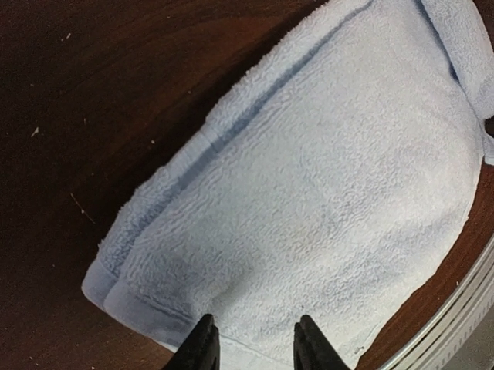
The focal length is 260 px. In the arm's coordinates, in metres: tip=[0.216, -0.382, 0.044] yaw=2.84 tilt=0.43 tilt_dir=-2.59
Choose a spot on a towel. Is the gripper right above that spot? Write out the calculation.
Towel: pixel (316, 200)
Spot straight below the gripper: (242, 300)
Error right in the picture ≈ 0.036 m
Error up in the picture ≈ 0.046 m
Picture right, in the arm's axes = (cos(yaw), sin(yaw)) = (cos(2.84), sin(2.84)) = (-0.955, 0.297)
Picture up, in the arm's axes = (-sin(yaw), cos(yaw)) = (-0.297, -0.955)
Move = error right · picture right + error up · picture up = 0.036 · (-0.955, 0.297) + 0.046 · (-0.297, -0.955) = (-0.048, -0.033) m
Target = tip + move = (0.216, -0.382) + (-0.048, -0.033) = (0.168, -0.415) m
Length of the move = √((-0.048)² + (-0.033)²) = 0.058 m
Lined up (within 0.02 m)? 0.058 ≥ 0.02, so no
